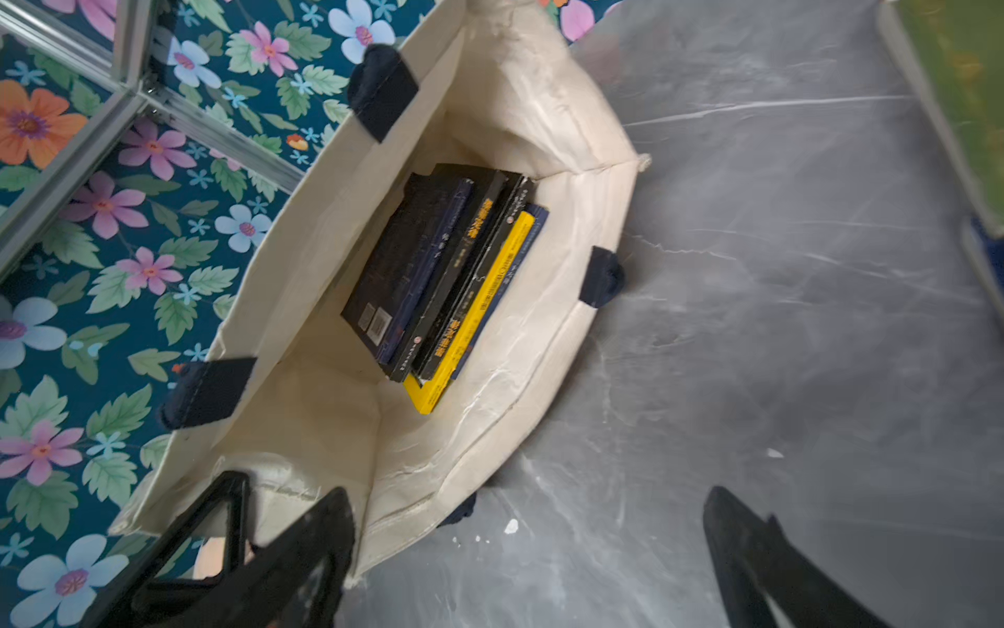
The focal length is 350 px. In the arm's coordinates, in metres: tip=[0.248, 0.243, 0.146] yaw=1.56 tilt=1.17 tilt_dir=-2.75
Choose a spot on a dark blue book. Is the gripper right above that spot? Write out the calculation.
Dark blue book: at (535, 210)
Where the gripper would land: (700, 524)
Error right in the picture ≈ -0.081 m
Error up in the picture ≈ 0.241 m
Picture right, in the arm's axes = (cos(yaw), sin(yaw)) = (cos(1.56), sin(1.56)) = (0.011, 1.000)
Picture up, in the arm's axes = (-sin(yaw), cos(yaw)) = (-1.000, 0.011)
Move = error right × picture right + error up × picture up = -0.081 × (0.011, 1.000) + 0.241 × (-1.000, 0.011) = (-0.242, -0.078) m
Goal = tip + move = (0.248, 0.243) + (-0.242, -0.078) = (0.006, 0.165) m
Length of the move = √((-0.242)² + (-0.078)²) = 0.254 m
Lined up (within 0.02 m)? 0.254 ≥ 0.02, so no
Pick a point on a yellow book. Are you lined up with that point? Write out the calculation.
Yellow book: at (426, 393)
Where the gripper would land: (700, 524)
Error right in the picture ≈ -0.209 m
Error up in the picture ≈ 0.100 m
Picture right, in the arm's axes = (cos(yaw), sin(yaw)) = (cos(1.56), sin(1.56)) = (0.011, 1.000)
Picture up, in the arm's axes = (-sin(yaw), cos(yaw)) = (-1.000, 0.011)
Move = error right × picture right + error up × picture up = -0.209 × (0.011, 1.000) + 0.100 × (-1.000, 0.011) = (-0.102, -0.208) m
Goal = tip + move = (0.248, 0.243) + (-0.102, -0.208) = (0.146, 0.035) m
Length of the move = √((-0.102)² + (-0.208)²) = 0.232 m
Lined up (within 0.02 m)? 0.232 ≥ 0.02, so no
